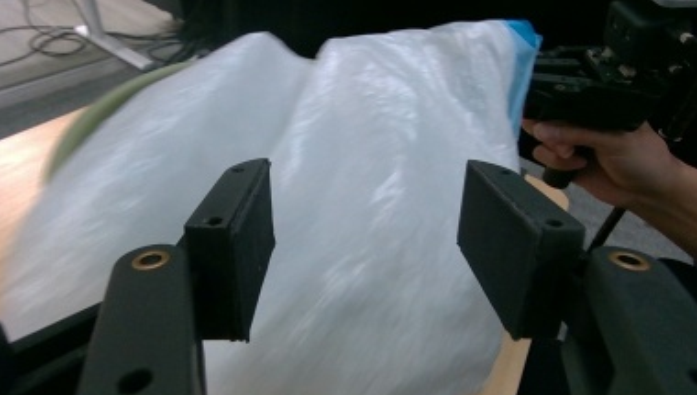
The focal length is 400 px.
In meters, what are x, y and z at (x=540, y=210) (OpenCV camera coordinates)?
(0.041, 0.003, 0.084)

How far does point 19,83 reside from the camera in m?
1.537

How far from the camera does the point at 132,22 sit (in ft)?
6.689

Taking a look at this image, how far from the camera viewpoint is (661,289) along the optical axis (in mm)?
65

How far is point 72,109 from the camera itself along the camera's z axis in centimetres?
149.3

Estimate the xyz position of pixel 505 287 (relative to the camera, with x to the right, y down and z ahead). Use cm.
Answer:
(3.5, 2.0, 9.0)

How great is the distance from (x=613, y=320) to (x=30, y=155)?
55.6 cm

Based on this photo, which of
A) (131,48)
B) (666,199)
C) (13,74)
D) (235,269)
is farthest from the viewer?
(131,48)

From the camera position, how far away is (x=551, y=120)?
28.3 centimetres

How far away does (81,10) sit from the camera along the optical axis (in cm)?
176.4

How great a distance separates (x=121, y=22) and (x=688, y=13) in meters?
2.375

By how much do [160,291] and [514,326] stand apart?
71 mm

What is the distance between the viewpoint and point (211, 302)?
0.266ft

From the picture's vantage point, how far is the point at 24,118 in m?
1.416

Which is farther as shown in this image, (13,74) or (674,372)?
(13,74)

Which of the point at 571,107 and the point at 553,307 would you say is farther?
the point at 571,107

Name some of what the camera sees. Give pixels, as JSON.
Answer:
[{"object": "white film", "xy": [369, 120]}]

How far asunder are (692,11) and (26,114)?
1.835 metres
